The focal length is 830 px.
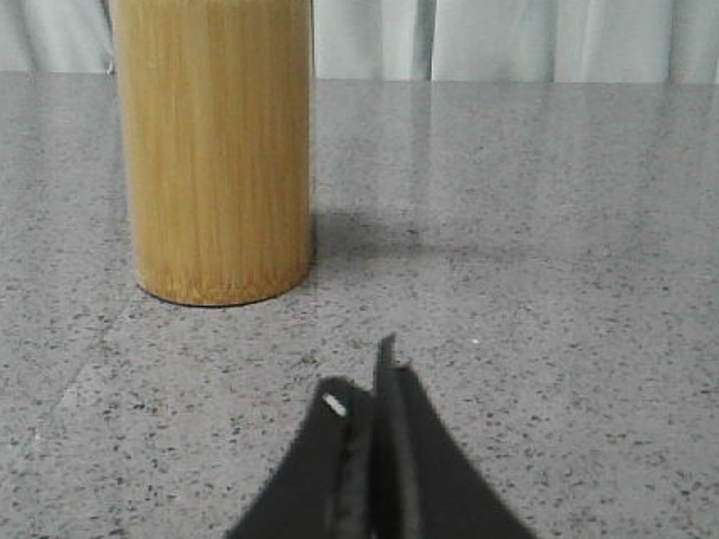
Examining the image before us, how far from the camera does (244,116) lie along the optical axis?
0.32 metres

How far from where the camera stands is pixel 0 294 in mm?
367

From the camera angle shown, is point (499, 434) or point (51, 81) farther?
point (51, 81)

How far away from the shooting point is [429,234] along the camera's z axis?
430mm

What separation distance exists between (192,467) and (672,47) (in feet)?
2.06

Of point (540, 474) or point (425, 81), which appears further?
point (425, 81)

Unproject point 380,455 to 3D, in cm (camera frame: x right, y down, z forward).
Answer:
(0.2, 2.1, 9.4)

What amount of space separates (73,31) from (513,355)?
1.962ft

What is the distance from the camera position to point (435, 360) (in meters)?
0.32

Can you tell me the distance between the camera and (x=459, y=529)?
7.7 cm

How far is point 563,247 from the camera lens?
415 mm

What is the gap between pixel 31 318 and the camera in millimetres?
348

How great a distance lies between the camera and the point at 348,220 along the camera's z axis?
44.6 cm

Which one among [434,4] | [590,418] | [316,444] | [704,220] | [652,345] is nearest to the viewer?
[316,444]

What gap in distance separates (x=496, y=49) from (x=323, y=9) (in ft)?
0.53

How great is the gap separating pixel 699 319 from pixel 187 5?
24.2 centimetres

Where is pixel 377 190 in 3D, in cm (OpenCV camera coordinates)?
(1.1, -4.7, 49.0)

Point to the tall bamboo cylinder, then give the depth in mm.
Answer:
(212, 136), 323 mm
